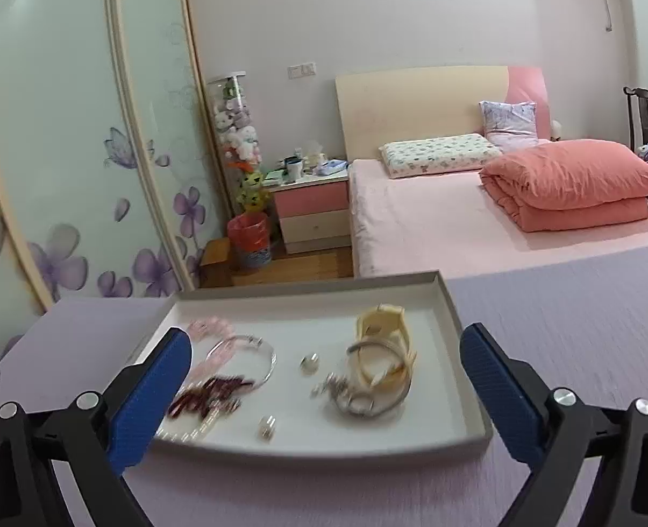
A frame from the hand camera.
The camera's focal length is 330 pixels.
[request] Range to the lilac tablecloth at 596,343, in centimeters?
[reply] 23.6
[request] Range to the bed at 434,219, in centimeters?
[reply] 121.2
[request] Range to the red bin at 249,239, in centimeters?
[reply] 190.3
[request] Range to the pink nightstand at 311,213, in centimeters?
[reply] 195.0
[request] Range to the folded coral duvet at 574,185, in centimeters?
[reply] 86.3
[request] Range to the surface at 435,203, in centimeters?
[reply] 133.5
